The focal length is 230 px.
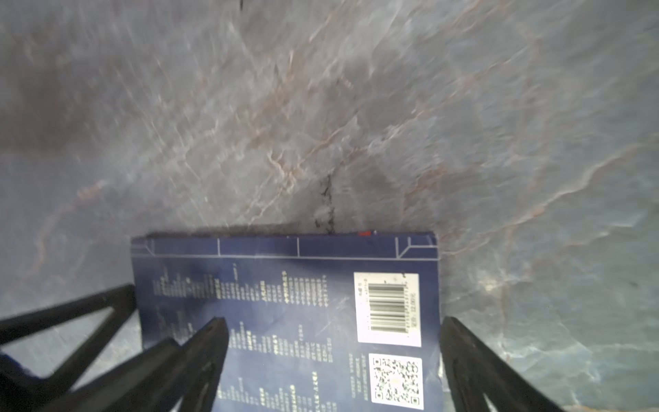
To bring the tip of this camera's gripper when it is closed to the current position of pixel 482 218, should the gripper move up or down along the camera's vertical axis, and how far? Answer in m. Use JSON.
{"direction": "up", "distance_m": 0.042}

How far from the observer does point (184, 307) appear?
0.465 ft

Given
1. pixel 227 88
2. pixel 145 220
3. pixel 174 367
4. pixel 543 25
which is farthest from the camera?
pixel 145 220

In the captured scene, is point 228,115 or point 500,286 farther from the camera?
point 228,115

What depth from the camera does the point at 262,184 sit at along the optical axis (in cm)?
12.8

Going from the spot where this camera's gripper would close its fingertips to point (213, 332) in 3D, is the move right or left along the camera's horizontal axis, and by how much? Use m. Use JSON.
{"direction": "left", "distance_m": 0.043}

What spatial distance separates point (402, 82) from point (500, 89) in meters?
0.039

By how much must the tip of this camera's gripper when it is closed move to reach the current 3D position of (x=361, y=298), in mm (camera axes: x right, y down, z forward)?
(15, -5, 18)

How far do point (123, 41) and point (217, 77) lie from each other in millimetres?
70

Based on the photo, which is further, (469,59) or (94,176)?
(94,176)

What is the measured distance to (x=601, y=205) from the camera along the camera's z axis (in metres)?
0.091

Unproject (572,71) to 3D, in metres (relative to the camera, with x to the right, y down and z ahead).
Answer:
(0.091, -0.045, 0.088)

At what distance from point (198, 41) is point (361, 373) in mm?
186

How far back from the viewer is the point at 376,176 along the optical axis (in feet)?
0.366

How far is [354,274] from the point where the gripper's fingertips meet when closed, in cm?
2.6

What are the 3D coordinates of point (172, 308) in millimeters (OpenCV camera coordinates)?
(-100, 64, 144)

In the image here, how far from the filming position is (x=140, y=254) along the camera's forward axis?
147 millimetres

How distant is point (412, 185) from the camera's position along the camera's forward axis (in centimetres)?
10.8

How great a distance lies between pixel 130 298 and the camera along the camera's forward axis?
0.157 meters

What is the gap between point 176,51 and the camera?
0.427 feet

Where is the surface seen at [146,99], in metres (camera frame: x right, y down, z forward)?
(-0.113, -0.056, 0.140)

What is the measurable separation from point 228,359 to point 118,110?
161 millimetres

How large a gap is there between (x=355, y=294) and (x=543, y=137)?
10.2cm

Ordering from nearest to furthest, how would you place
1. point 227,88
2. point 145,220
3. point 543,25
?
point 543,25 → point 227,88 → point 145,220

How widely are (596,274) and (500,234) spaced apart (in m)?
0.038

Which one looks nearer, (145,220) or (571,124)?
(571,124)

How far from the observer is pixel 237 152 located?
129 mm
